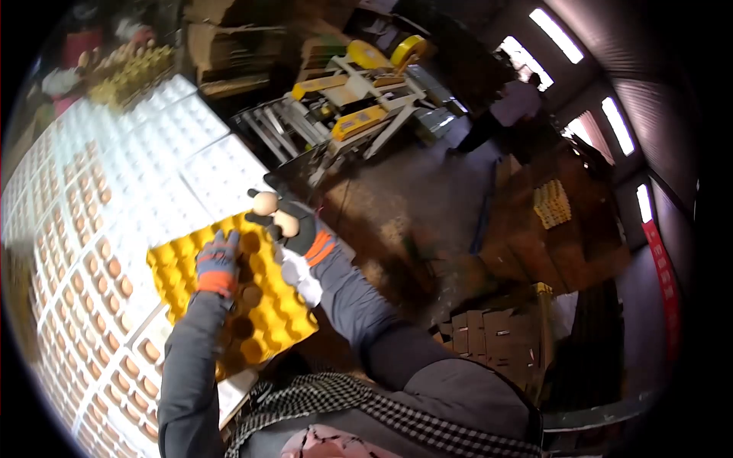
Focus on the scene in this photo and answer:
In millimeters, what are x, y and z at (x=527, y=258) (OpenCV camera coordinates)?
(1440, 310, 1568)

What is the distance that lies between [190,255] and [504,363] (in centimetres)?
149.7

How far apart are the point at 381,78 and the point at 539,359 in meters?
1.686

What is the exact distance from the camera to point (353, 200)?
1.732 m

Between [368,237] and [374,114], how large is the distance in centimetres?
84.8

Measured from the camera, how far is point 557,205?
145.6 centimetres

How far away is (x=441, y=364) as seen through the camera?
215 millimetres

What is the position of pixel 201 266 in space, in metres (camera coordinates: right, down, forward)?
(-0.259, 0.076, 0.326)

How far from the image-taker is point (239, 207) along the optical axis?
510mm

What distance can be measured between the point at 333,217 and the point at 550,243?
71.72 inches

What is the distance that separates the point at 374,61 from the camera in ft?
3.428

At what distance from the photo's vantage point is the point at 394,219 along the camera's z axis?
179.7 cm

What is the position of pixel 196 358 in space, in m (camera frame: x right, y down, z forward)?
(-0.217, 0.188, 0.222)

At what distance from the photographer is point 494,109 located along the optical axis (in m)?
2.219

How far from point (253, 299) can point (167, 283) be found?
0.623 feet

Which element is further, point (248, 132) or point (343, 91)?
point (343, 91)

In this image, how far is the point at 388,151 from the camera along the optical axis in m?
1.927

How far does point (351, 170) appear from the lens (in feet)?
5.960

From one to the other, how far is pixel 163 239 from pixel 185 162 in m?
0.217
